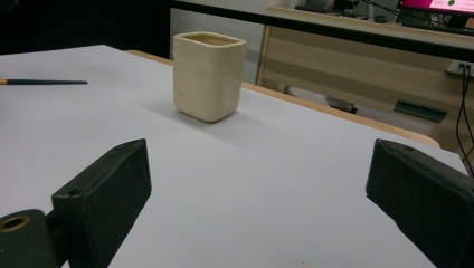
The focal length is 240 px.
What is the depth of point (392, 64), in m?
1.179
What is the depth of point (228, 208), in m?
0.212
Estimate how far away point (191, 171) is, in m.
0.249
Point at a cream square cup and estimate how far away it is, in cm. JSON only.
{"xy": [208, 53], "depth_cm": 28.7}
